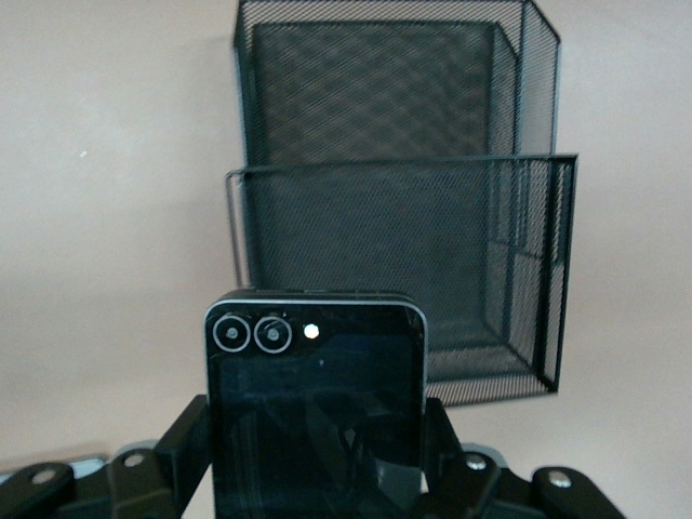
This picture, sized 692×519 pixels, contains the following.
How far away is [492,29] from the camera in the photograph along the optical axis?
0.419m

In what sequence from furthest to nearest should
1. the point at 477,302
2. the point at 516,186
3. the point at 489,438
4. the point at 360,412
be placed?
the point at 489,438, the point at 477,302, the point at 516,186, the point at 360,412

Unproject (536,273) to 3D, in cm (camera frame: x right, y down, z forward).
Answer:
(16.5, 1.0, 36.5)

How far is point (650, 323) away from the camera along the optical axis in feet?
1.713

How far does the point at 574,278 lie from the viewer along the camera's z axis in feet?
1.630

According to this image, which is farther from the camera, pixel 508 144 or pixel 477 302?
pixel 477 302

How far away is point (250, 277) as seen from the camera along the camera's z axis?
1.051 ft

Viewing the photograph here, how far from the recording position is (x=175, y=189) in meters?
0.427

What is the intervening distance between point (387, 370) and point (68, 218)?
416 mm

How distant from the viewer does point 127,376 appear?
468 mm

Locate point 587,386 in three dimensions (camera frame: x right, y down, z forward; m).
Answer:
(0.307, 0.161, 0.534)

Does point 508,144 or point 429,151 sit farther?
point 429,151

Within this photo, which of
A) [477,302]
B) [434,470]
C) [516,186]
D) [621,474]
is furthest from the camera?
[621,474]

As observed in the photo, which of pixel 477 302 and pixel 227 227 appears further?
pixel 477 302

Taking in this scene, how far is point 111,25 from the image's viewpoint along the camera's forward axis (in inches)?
15.24

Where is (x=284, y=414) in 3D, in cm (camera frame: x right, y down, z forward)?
(-2.3, 5.4, 14.7)

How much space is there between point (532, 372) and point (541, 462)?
0.856 feet

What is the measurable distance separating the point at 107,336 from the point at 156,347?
52 millimetres

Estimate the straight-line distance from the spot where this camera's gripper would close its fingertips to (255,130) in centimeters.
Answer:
28.0

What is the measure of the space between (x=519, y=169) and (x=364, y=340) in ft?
0.960

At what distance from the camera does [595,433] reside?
0.551 meters

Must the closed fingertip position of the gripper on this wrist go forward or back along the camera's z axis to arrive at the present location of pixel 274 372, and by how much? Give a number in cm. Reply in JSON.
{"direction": "back", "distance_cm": 1.9}

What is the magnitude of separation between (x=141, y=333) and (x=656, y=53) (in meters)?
0.636

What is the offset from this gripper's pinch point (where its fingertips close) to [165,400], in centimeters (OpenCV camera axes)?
(-20.0, 10.1, 31.5)

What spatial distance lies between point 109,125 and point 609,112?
52.4cm

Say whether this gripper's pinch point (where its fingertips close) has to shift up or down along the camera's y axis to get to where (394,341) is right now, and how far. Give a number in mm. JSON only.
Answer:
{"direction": "up", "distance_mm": 33}

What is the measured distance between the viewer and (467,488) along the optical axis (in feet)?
0.325
